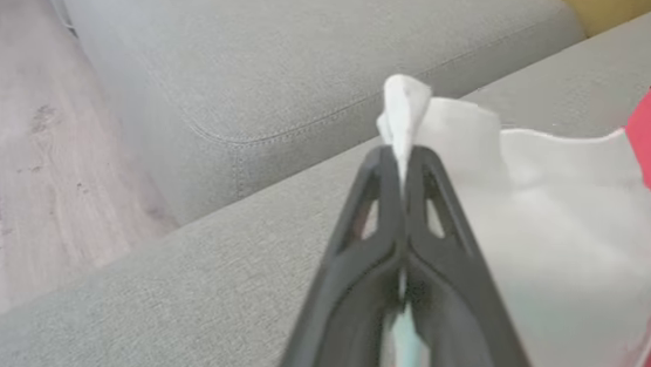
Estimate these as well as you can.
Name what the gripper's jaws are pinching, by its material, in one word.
Cloth
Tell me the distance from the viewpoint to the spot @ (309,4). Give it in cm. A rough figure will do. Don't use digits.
seventy-seven centimetres
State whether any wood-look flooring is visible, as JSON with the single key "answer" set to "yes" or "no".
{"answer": "yes"}
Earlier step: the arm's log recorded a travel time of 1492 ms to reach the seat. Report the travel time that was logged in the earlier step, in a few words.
1492 ms
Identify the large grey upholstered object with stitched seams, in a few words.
A grey fabric sofa
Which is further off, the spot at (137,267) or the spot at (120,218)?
the spot at (120,218)
